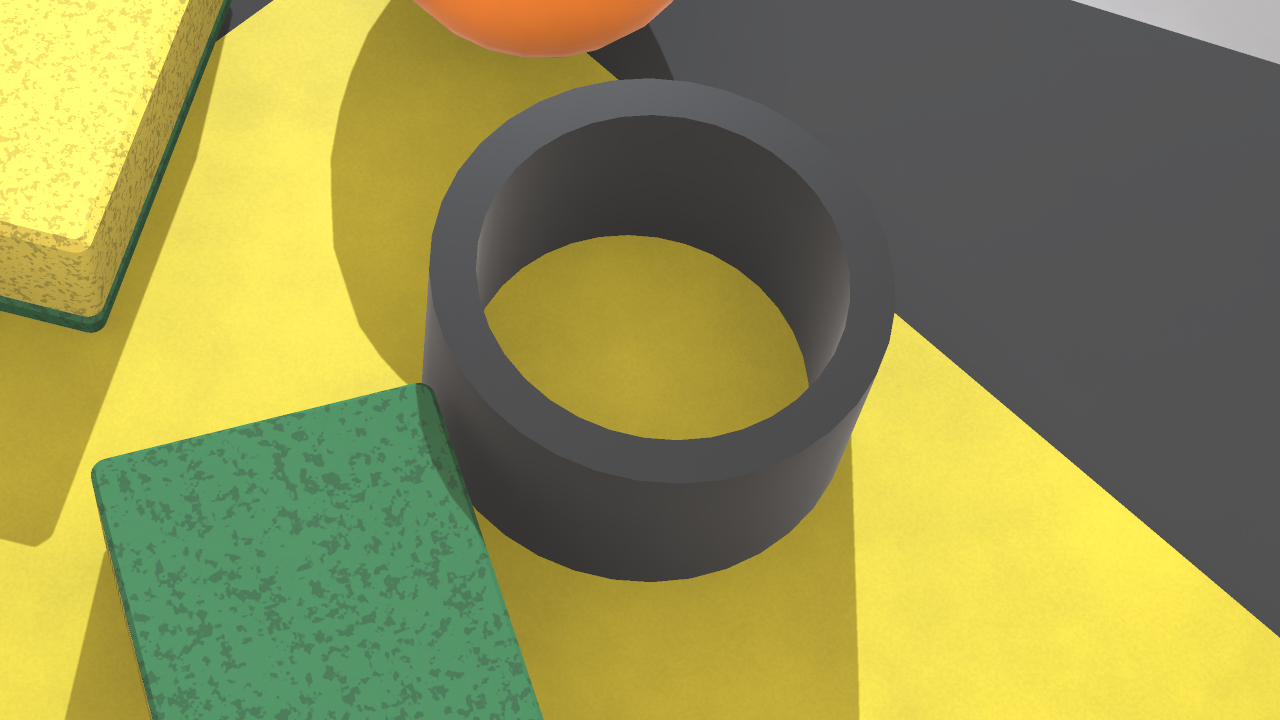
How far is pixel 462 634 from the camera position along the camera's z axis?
444 mm

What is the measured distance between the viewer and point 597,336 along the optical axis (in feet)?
1.699

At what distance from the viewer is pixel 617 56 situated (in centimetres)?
55.8

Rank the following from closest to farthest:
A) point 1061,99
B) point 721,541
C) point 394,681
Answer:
point 394,681, point 721,541, point 1061,99

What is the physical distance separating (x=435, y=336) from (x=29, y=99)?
0.334 ft

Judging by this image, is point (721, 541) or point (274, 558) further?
point (721, 541)

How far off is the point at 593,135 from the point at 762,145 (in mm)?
36

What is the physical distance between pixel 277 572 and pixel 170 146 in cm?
12.3

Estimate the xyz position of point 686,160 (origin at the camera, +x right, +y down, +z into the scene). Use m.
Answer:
(0.010, -0.043, 0.503)

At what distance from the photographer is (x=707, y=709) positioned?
1.571ft

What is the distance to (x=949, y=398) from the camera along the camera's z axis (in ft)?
1.707

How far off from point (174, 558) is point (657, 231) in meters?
0.142

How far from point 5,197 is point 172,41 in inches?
2.05

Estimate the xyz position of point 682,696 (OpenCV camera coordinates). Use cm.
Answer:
(0.9, 6.9, 48.0)

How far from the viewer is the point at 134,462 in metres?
0.453

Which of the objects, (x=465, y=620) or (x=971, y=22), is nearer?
(x=465, y=620)

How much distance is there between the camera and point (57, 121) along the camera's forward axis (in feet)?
1.595

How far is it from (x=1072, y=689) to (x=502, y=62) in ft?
0.640

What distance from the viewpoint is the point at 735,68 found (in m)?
0.560

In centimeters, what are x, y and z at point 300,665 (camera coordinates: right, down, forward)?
(-6.3, 5.7, 43.7)

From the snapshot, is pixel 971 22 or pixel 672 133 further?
pixel 971 22

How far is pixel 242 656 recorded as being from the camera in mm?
437

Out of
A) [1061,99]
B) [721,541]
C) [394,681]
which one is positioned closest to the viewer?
[394,681]
